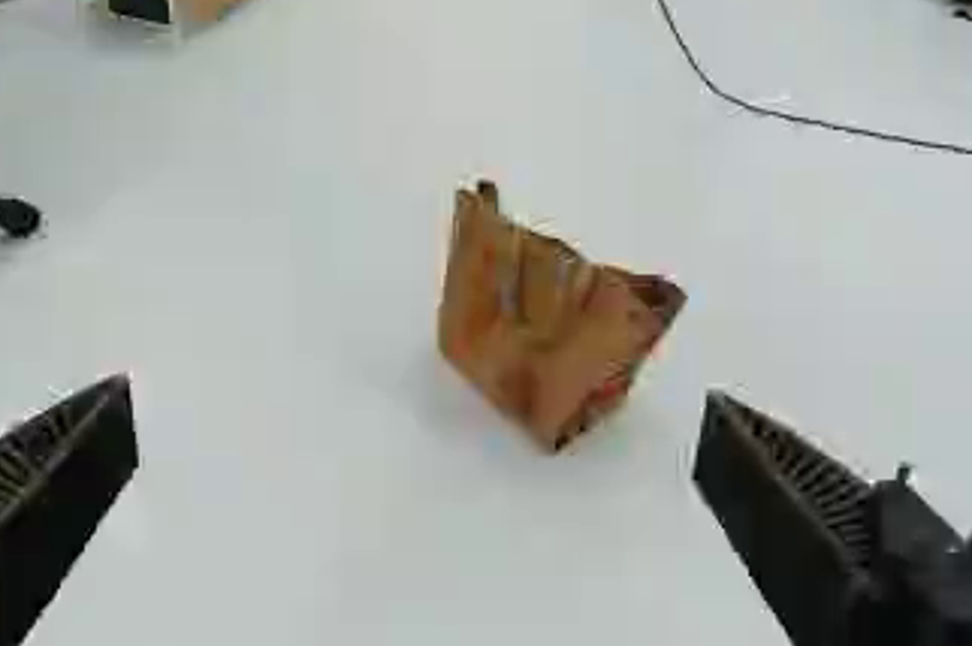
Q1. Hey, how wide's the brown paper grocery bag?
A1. 12.9 in or so.

